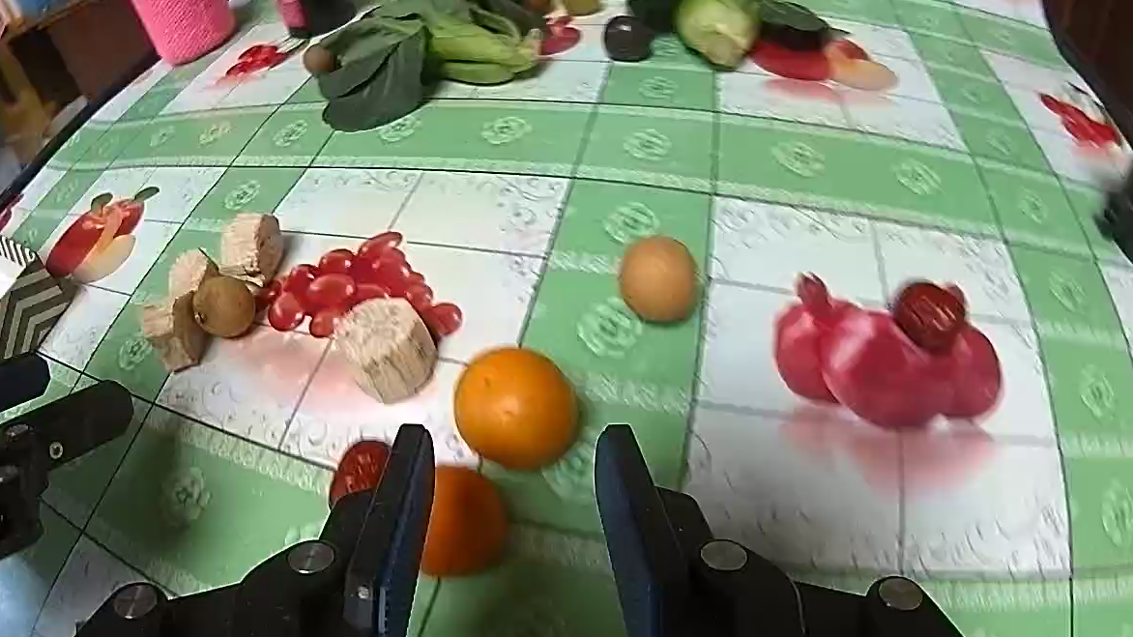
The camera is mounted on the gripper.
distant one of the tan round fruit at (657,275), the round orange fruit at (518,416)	tan round fruit
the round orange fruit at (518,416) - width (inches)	1.3
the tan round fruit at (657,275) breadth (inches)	1.0
